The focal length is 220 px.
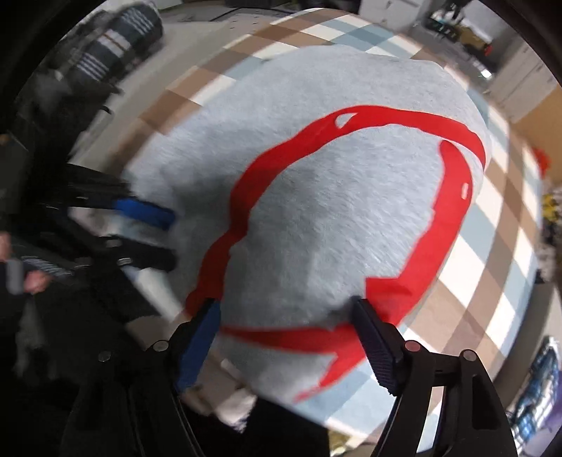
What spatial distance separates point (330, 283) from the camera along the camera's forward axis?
0.462ft

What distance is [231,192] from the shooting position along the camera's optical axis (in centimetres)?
17.1

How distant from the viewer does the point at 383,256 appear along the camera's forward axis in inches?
5.42

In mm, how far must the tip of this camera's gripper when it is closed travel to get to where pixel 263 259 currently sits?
39

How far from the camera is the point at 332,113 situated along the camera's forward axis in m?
0.172

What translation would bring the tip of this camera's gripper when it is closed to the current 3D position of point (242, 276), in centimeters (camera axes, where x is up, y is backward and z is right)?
(1.3, -2.6, -3.3)

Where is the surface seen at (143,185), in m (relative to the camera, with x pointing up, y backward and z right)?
(0.063, -0.189, -0.152)

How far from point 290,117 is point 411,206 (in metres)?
0.132

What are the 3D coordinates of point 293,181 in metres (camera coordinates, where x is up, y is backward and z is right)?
(0.048, -0.159, 0.005)

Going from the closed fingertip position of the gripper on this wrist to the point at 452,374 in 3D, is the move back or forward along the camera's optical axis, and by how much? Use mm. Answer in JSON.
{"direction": "back", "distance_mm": 70}

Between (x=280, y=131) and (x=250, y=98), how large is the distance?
61mm

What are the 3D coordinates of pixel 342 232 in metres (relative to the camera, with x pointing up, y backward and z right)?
(0.008, -0.143, 0.038)

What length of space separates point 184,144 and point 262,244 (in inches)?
5.53

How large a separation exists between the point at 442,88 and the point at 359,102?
0.120 metres

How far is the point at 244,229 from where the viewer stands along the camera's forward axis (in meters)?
0.162

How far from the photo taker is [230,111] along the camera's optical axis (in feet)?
0.619

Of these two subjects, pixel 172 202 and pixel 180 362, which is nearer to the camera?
pixel 180 362

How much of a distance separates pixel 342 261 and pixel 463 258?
0.144m

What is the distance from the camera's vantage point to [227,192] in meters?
0.173

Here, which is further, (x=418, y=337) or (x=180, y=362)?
(x=418, y=337)

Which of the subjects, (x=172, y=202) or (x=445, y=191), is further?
(x=172, y=202)

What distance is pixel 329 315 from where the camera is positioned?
0.139 m

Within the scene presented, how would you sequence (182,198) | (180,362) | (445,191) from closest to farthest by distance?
(180,362) < (445,191) < (182,198)

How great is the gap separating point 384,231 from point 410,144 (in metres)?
0.086

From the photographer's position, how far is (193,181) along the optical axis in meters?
0.180

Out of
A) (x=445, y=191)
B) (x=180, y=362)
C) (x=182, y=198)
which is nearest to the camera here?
(x=180, y=362)

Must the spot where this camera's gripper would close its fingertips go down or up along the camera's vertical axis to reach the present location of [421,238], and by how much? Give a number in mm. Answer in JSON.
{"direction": "up", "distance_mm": 41}
